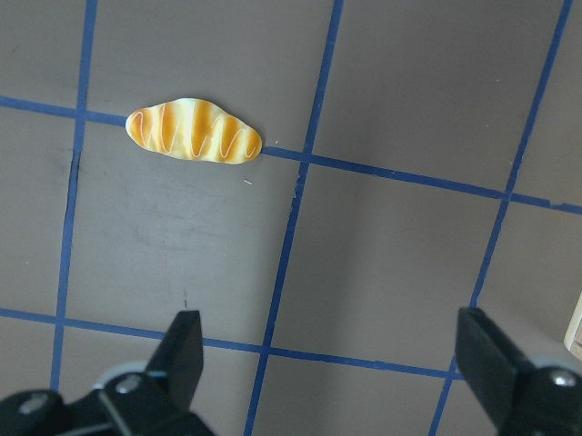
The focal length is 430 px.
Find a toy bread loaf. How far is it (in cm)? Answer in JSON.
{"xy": [191, 129], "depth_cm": 41.5}
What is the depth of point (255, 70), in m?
0.437
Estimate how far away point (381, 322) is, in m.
0.514
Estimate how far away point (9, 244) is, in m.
0.460
